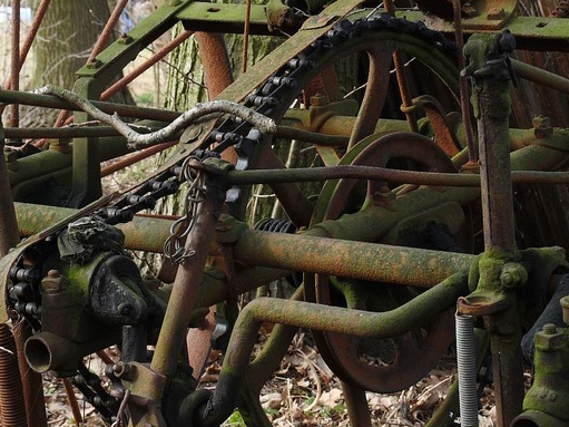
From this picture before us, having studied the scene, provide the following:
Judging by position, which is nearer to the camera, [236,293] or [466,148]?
[236,293]

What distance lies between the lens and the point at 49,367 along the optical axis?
2.15 meters

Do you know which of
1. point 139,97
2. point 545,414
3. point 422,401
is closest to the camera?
point 545,414

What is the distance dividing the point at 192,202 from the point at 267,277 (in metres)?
0.62

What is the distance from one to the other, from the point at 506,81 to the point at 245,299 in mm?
2978

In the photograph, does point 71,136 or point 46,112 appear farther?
point 46,112

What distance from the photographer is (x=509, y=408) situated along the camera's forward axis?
6.84ft

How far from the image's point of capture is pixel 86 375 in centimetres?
232

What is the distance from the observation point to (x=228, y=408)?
2.21 m

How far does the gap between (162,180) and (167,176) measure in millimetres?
19

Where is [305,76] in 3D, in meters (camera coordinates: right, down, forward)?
(0.05, -0.34, 2.77)

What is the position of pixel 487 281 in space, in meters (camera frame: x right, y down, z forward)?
(0.37, 0.12, 2.08)

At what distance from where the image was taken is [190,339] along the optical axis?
3164mm

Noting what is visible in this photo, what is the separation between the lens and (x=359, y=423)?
3161 mm

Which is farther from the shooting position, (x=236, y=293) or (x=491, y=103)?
(x=236, y=293)

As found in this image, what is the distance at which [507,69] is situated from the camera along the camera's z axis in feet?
6.44

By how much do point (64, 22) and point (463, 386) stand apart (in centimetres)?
560

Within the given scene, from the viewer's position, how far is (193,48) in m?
4.94

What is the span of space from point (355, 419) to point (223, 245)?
0.88 metres

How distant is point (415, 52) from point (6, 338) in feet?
4.96

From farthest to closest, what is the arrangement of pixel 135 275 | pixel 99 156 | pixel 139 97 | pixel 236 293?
pixel 139 97 → pixel 99 156 → pixel 236 293 → pixel 135 275

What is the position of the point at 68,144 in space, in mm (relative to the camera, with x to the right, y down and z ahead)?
(-683, -218, 3491)

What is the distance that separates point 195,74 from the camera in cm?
492
